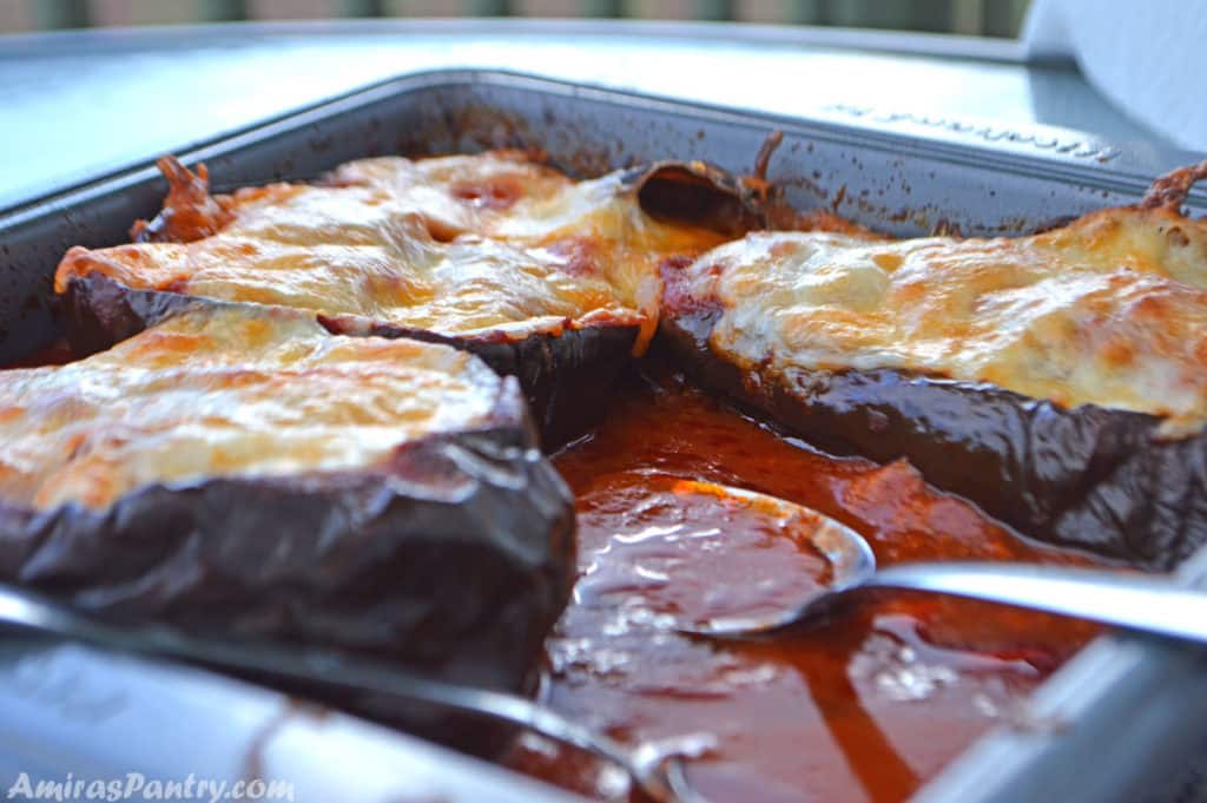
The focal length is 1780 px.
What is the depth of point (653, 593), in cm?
28.3
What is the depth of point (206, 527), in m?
0.244
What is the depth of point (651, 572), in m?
0.288
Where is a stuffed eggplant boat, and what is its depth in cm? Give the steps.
Pixel: (428, 262)
Edge pixels: (60, 267), (756, 223)
Size in the image = sqrt((756 - 60)^2 + (267 - 223)^2) = 697 px
Real size ≈ 13.5 cm
Depth = focal length * real size / size in the image = 1780 * 13.5 / 697 = 34.5 cm
